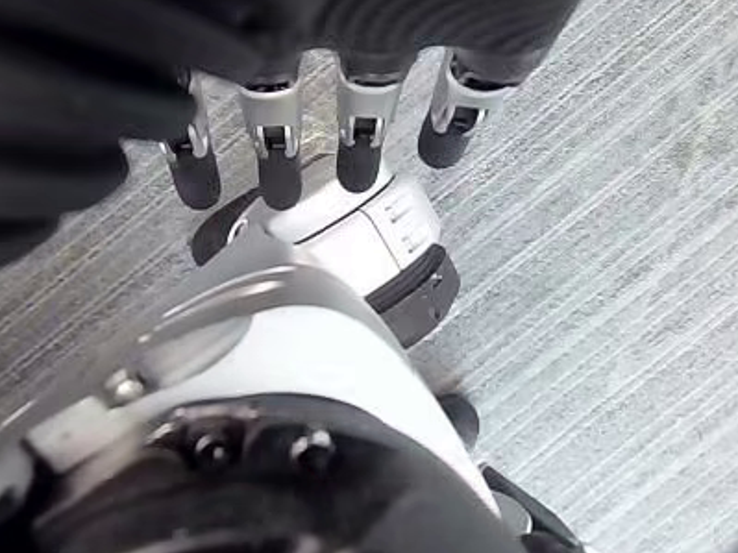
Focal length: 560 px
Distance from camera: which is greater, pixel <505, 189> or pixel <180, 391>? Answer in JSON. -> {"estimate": "pixel <505, 189>"}
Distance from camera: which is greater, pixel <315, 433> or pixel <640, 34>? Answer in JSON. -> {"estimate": "pixel <640, 34>"}
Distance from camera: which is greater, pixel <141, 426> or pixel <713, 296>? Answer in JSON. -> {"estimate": "pixel <713, 296>"}
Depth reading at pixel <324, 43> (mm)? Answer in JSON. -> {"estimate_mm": 90}
